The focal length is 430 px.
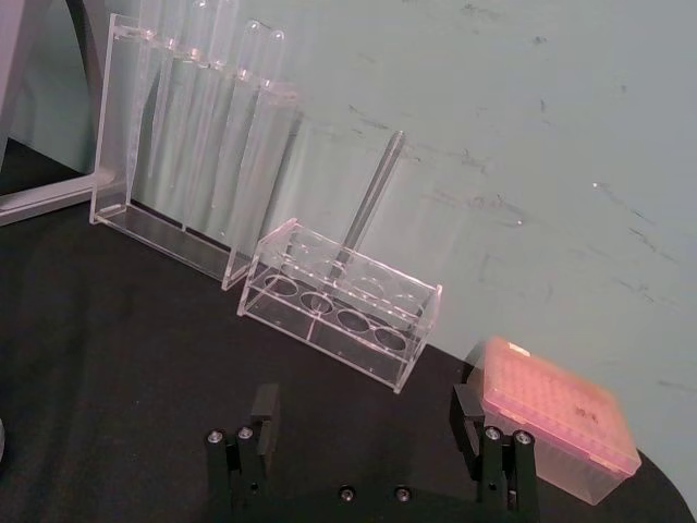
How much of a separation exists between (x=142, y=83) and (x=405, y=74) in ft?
0.746

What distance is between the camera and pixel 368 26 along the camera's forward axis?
0.347 metres

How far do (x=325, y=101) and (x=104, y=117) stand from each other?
7.51 inches

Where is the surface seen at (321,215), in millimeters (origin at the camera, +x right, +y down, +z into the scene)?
(-23, -46, 421)

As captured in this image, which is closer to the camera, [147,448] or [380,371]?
[147,448]

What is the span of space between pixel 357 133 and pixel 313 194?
7.3 cm

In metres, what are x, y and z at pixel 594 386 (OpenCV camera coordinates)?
(0.215, 0.108, 0.369)

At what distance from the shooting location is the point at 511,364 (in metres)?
0.358

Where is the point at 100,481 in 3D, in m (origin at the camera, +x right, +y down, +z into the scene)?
(-0.127, 0.114, 0.221)

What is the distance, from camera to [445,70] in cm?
34.1

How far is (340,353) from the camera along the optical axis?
1.207 ft

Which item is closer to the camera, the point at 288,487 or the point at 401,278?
the point at 288,487

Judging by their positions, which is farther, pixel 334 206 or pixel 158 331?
pixel 334 206

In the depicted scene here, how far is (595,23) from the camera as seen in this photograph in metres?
0.303

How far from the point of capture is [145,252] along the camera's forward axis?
15.62 inches

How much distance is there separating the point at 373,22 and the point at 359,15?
1.2 centimetres

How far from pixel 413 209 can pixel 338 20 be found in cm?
17.1

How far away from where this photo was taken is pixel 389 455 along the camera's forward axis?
0.992 feet

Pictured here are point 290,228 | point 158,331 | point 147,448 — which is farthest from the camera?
point 290,228

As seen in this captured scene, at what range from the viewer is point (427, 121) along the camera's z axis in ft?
1.180

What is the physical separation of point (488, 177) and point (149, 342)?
0.977 feet

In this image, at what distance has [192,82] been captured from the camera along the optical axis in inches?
15.48

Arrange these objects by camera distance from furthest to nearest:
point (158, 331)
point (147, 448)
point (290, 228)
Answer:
point (290, 228) > point (158, 331) > point (147, 448)
